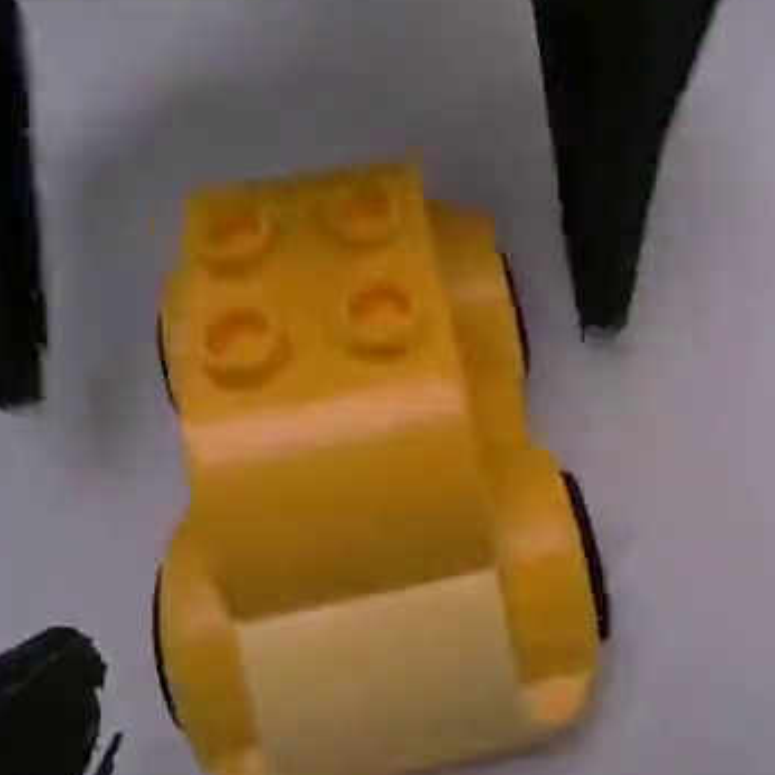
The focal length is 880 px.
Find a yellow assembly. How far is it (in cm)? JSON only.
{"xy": [381, 601], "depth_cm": 11.0}
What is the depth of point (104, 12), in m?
0.243
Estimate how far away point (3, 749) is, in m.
0.078
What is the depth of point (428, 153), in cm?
20.8
